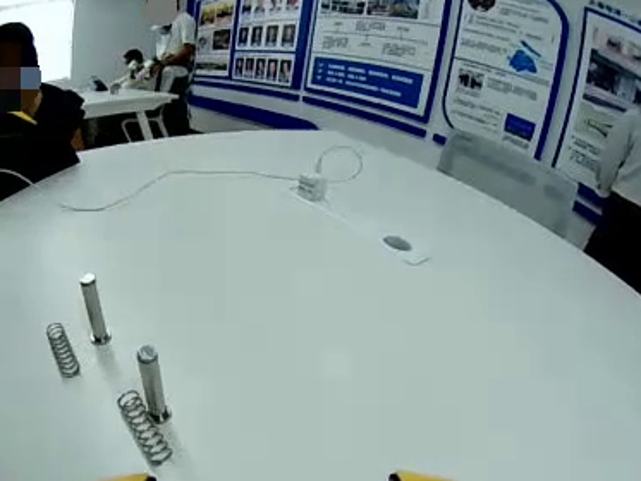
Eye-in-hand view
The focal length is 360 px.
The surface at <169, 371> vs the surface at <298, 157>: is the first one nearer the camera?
yes
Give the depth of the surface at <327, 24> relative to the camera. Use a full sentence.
The depth of the surface at <327, 24> is 2543 mm.
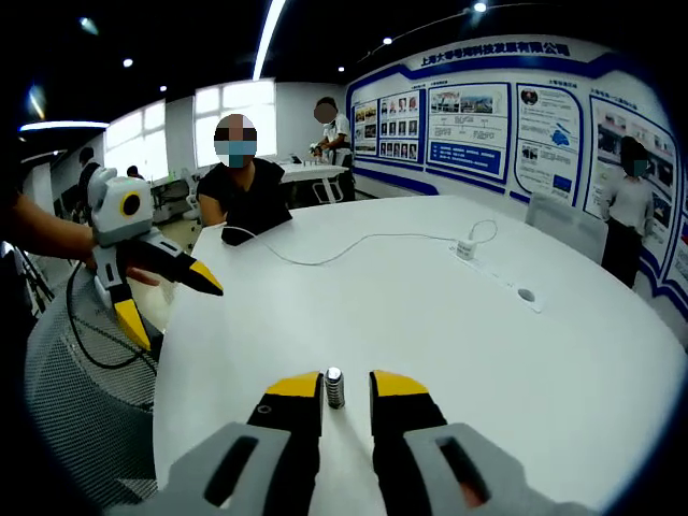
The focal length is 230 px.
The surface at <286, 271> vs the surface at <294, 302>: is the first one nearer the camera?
no
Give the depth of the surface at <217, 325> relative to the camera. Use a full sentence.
The depth of the surface at <217, 325> is 280 mm.
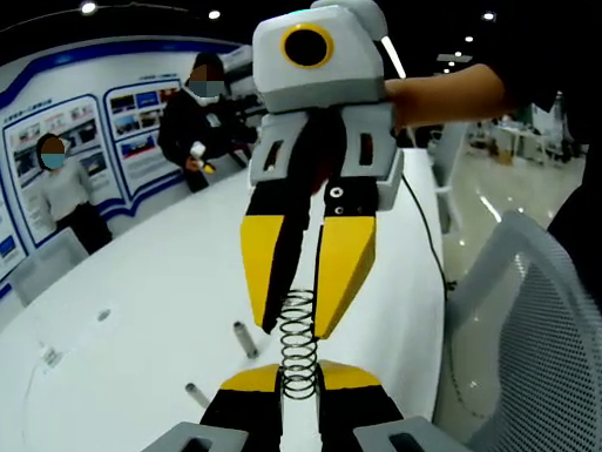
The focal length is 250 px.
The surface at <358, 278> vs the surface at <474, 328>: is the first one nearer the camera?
yes
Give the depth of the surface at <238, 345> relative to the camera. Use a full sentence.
The depth of the surface at <238, 345> is 298 mm.
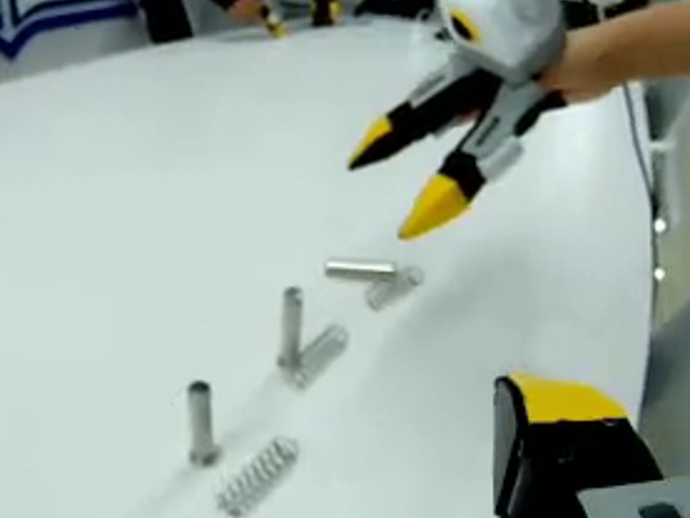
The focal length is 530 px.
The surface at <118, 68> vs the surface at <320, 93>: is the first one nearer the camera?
no
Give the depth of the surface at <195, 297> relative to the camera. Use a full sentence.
The depth of the surface at <195, 297> is 391 mm.
